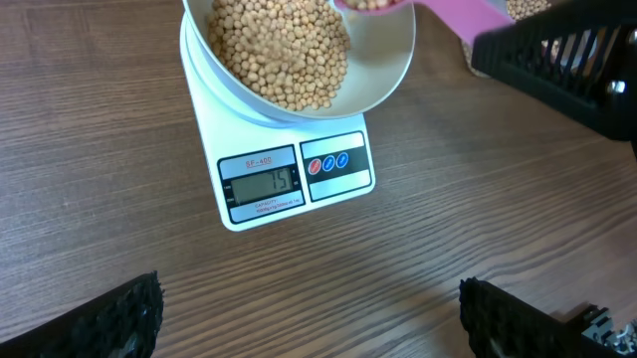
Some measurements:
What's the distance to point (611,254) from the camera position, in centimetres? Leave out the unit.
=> 48.6
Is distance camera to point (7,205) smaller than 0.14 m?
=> No
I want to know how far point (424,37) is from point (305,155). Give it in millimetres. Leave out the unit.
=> 225
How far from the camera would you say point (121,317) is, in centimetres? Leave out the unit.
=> 7.7
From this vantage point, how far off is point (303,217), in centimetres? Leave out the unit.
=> 30.6
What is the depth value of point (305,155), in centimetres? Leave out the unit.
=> 29.1
